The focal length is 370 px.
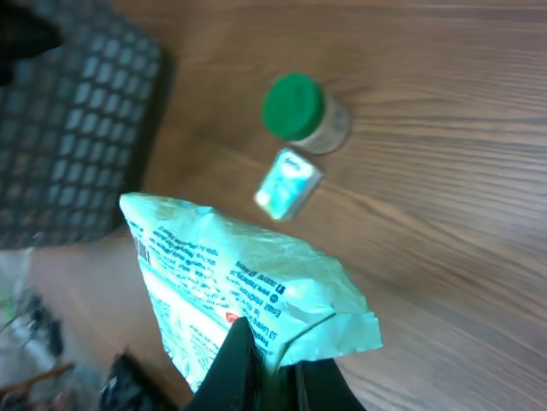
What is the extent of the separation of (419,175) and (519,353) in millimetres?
179

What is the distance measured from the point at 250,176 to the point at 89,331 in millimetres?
435

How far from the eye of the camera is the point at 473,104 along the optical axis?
0.35 m

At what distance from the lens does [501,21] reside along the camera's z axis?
13.43 inches

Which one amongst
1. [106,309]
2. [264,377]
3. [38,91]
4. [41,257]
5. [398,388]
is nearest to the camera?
[264,377]

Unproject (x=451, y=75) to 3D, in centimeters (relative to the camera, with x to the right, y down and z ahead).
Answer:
(17.9, -13.0, 36.1)

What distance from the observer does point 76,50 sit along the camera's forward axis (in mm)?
473

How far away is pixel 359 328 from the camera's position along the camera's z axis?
8.2cm

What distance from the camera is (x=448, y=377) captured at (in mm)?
333

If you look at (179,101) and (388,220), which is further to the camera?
(179,101)

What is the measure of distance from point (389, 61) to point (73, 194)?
0.46 m

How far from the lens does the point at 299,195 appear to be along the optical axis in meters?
0.42

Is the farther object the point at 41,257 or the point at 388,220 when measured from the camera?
the point at 41,257

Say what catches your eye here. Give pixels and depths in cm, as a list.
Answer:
- tissue pack [290,185]: 42.2 cm
- pouch [245,287]: 9.0 cm
- jar [301,113]: 36.0 cm

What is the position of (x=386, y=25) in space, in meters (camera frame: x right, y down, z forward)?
(0.128, -0.202, 0.409)

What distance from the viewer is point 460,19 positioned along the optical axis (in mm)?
363

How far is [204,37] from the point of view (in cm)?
58.7

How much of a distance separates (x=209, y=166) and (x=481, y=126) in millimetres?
356
